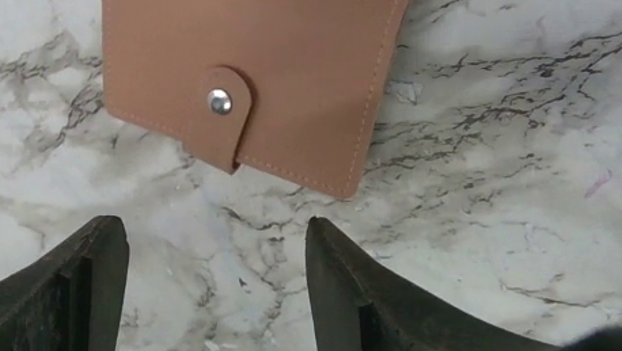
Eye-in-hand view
Q: Check whether point (269, 316) lies at a greater depth than point (451, 316). Write 1 for yes and 0 for no.
A: 1
Q: Check whether point (236, 241) lies at a greater depth than point (614, 250). Write 1 for yes and 0 for no.
A: 1
Q: Check whether point (50, 77) lies at a greater depth than point (363, 327). Write 1 for yes and 0 for no.
A: 1
